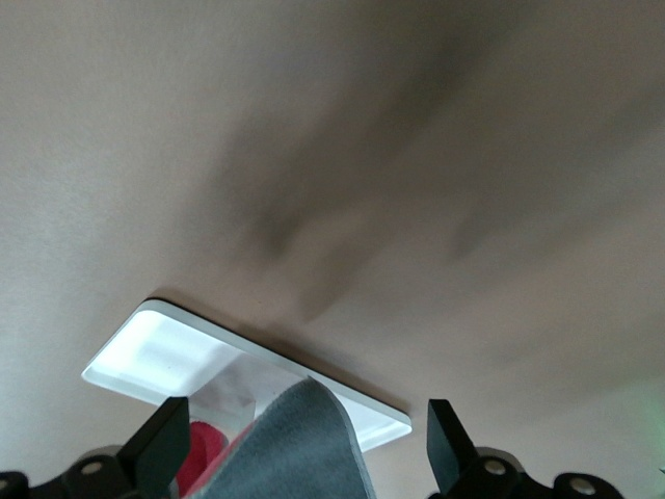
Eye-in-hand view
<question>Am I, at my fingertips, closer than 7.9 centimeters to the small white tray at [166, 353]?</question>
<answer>No.</answer>
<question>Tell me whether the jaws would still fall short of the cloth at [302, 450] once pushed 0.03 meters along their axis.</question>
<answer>Yes.</answer>
